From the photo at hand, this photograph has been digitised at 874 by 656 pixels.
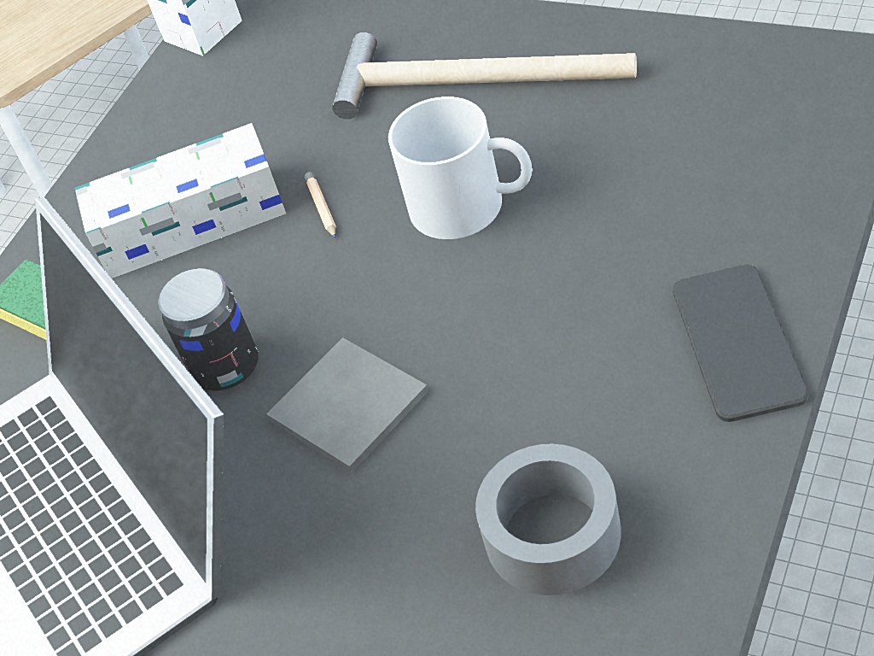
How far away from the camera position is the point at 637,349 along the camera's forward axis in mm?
1231

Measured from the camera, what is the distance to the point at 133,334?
110.2 centimetres

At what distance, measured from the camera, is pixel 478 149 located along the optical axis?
129.7 cm

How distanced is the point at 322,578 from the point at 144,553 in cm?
15.3

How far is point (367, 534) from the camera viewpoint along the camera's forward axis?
115.9 centimetres

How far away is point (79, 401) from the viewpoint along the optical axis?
126.9 centimetres

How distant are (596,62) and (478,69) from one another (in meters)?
0.123

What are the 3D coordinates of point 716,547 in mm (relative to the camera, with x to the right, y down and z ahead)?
(215, 169, 1093)

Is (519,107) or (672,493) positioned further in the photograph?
(519,107)

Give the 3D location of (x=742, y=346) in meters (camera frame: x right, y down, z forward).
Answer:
(0.258, 0.015, 1.202)

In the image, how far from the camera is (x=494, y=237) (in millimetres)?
1349

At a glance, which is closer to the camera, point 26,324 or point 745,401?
point 745,401

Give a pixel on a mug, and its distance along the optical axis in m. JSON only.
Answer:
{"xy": [455, 182], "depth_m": 1.304}

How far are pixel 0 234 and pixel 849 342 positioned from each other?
5.151 feet

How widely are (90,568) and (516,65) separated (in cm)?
66.5

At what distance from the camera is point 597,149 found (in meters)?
1.401

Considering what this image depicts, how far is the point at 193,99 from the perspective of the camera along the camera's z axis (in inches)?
61.81

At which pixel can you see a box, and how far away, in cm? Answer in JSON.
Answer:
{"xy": [178, 201], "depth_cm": 136.8}

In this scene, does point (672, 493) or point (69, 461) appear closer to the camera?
point (672, 493)
